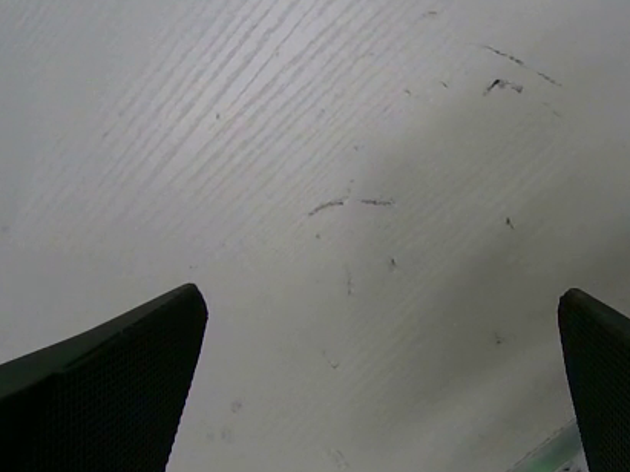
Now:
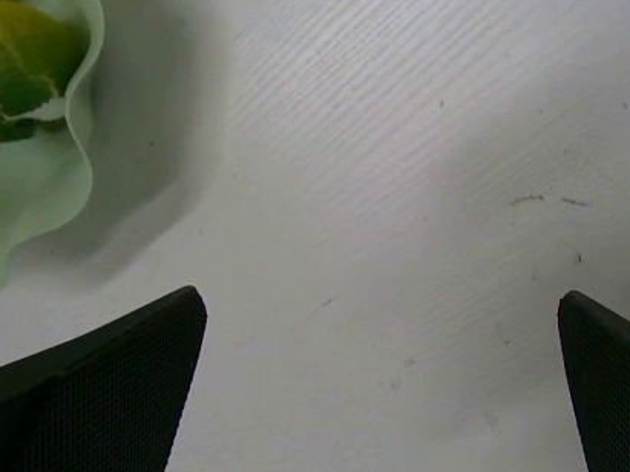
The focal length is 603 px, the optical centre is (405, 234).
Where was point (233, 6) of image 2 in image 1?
out of view
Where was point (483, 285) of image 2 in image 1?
[298, 308]
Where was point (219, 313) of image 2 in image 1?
hidden
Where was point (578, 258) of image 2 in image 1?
[391, 262]
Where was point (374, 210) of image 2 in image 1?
[167, 244]
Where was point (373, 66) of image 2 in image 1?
[137, 85]
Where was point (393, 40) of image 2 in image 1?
[154, 54]
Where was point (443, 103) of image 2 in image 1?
[220, 115]
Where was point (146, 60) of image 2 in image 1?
out of view
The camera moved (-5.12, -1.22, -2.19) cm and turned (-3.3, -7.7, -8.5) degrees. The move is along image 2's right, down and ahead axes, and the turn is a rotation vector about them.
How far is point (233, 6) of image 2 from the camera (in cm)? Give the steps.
Same point in image 1: out of view, so can't triangulate
Estimated depth ≈ 28.8 cm
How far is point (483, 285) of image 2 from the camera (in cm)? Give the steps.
Same point in image 1: (298, 308)
Lens distortion: small
Without the rotation = (298, 308) rotated by (3.3, 7.7, 8.5) degrees = (373, 262)
Disparity in x = 373 - 483 = -110 px
Pixels from centre = 373 - 405 = -32 px
Depth = (focal length * move right - pixels from centre * move ahead) / disparity = (603 * (-5.12) - (-32) * (-2.19)) / (-110) = (-3087.36 - 70.08) / (-110) = -3157.44 / (-110) = 28.7 cm
